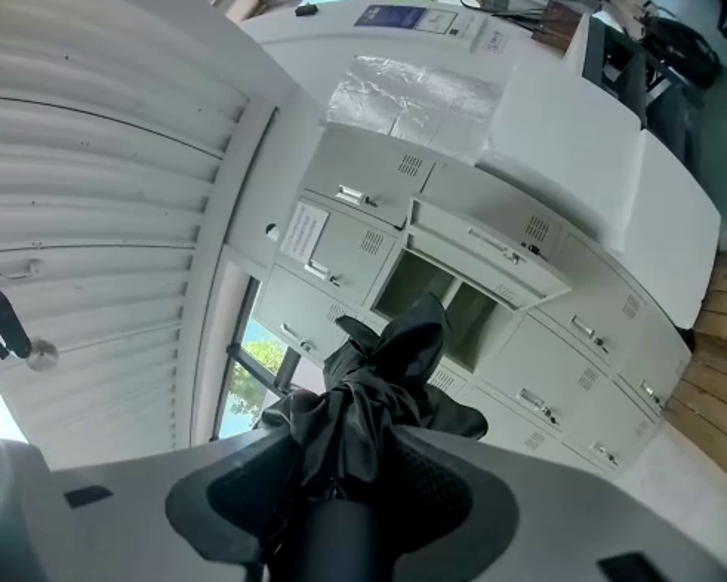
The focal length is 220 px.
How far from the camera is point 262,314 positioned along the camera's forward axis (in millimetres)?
1001

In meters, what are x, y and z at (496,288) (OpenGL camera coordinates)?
(0.426, 0.016, -0.674)

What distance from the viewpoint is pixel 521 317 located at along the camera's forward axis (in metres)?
0.684

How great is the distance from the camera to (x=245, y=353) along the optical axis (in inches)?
86.37

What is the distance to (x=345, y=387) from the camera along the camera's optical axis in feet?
0.349

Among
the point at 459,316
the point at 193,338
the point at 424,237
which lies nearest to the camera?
the point at 424,237

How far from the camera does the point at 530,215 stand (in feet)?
2.125

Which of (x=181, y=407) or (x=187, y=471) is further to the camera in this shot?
(x=181, y=407)

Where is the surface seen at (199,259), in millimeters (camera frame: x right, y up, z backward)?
(-1431, 306, -1666)

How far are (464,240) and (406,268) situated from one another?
60.8cm

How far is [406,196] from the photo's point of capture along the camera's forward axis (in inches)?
30.59

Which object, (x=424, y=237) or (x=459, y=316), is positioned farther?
(x=459, y=316)

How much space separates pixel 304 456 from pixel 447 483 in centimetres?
6.3

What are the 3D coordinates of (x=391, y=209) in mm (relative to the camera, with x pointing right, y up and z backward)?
(104, 294, -796)

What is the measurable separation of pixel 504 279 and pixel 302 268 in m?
0.735

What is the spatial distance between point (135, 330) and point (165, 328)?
1.021 ft

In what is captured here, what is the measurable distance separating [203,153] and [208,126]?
0.676 feet

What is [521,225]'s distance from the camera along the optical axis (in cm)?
66.1

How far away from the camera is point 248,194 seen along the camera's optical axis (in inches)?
62.95

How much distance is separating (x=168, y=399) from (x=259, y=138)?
2999 millimetres

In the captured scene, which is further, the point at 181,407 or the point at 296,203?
the point at 181,407

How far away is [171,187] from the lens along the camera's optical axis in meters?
1.226

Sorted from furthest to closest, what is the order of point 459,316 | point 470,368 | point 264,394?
1. point 264,394
2. point 459,316
3. point 470,368
